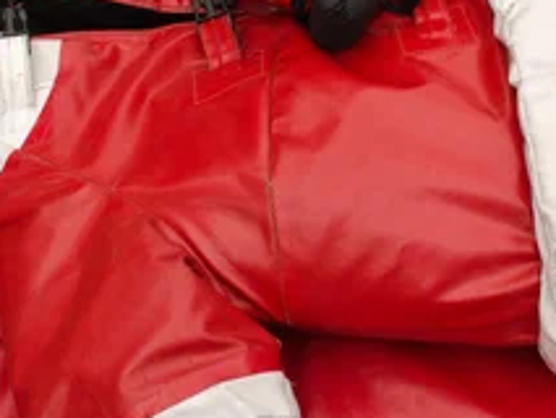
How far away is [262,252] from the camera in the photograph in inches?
46.7

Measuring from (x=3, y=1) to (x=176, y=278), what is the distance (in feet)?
1.51

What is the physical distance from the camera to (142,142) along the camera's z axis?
4.17 feet

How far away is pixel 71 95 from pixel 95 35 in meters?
0.10

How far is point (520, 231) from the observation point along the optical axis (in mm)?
1148

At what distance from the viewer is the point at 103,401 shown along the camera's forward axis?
1150mm

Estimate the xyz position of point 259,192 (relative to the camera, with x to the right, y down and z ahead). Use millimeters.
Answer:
(-18, -19, 1188)

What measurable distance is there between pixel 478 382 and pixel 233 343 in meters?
0.33

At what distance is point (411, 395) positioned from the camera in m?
1.31

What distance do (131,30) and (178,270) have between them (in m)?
0.36

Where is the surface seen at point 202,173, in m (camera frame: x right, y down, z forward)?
(-0.08, -0.04, 1.21)

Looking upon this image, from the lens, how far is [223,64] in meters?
1.30

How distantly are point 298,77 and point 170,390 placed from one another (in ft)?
1.21

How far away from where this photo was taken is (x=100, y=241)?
48.1 inches

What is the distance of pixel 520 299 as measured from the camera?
1160mm

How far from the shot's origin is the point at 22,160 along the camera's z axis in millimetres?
1294

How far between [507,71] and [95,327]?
517mm

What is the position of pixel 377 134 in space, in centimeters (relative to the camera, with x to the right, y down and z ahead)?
(11, -8, 119)
